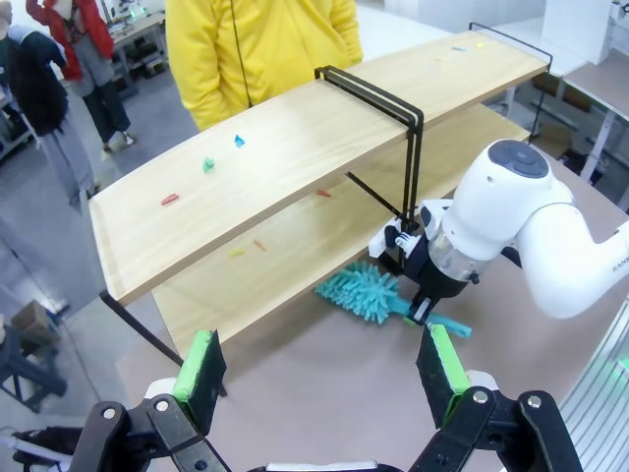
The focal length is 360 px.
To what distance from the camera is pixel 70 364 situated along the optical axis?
146.3 centimetres

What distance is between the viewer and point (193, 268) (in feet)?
1.838

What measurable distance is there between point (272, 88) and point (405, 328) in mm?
554

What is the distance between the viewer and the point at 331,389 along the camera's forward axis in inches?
22.45

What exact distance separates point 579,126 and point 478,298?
93.68 inches

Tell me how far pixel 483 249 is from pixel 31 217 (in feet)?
10.167

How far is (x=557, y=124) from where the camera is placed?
205.9cm

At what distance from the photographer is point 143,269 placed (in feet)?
1.115

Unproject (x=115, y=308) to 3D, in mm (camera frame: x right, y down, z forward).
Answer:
(-206, 69, 325)

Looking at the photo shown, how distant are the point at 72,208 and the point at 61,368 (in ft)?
4.136

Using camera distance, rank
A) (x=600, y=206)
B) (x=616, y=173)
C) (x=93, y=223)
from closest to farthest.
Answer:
(x=93, y=223), (x=600, y=206), (x=616, y=173)

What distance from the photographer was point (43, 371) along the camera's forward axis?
1292mm

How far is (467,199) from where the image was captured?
370 millimetres

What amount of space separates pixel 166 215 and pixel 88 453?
0.342 m

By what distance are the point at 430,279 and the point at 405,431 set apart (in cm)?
25.9

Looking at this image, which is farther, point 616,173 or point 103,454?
point 616,173

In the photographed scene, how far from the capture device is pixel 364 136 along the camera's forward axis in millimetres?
423

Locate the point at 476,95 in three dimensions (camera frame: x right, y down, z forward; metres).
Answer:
(0.240, -0.215, 0.461)

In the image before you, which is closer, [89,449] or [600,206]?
[89,449]

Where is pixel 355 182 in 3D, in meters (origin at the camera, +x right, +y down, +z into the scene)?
(0.073, -0.106, 0.633)

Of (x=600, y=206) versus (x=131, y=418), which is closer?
(x=131, y=418)

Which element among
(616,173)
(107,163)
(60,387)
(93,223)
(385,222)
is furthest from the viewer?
(107,163)

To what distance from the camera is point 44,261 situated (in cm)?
192.4
